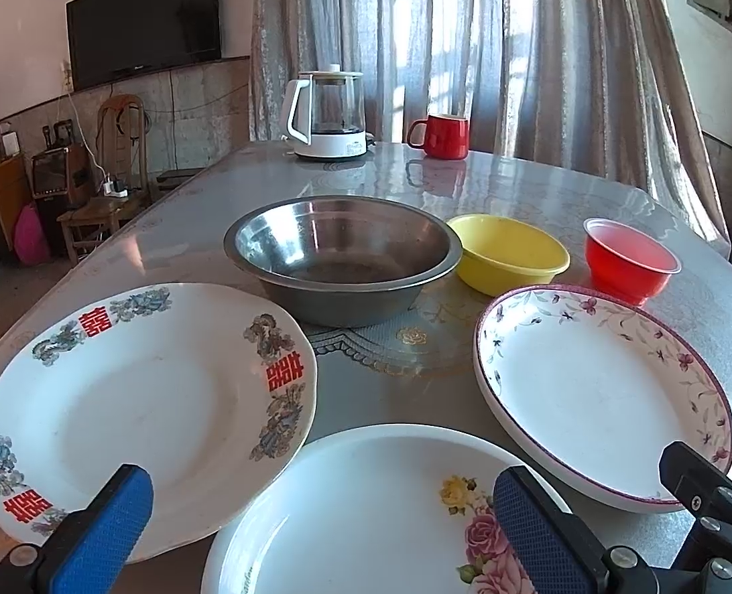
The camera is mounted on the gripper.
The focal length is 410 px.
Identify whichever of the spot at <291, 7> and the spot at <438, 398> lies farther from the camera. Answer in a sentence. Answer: Between the spot at <438, 398> and the spot at <291, 7>, the one that lies farther from the camera is the spot at <291, 7>.
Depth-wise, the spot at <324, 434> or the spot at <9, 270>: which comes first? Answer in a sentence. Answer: Depth-wise, of the spot at <324, 434> and the spot at <9, 270>, the nearer is the spot at <324, 434>.
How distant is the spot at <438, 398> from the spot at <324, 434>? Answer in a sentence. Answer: The spot at <324, 434> and the spot at <438, 398> sit about 2.9 inches from each other.
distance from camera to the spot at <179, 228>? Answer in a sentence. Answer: The distance from the camera to the spot at <179, 228> is 17.7 inches.
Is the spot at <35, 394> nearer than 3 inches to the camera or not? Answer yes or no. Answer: no
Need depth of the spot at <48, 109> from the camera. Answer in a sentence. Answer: Seen from the camera, the spot at <48, 109> lies at a depth of 72.0 inches.
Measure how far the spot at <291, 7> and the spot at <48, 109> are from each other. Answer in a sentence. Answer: The estimated distance from the spot at <48, 109> to the spot at <291, 7> is 65.2 inches.
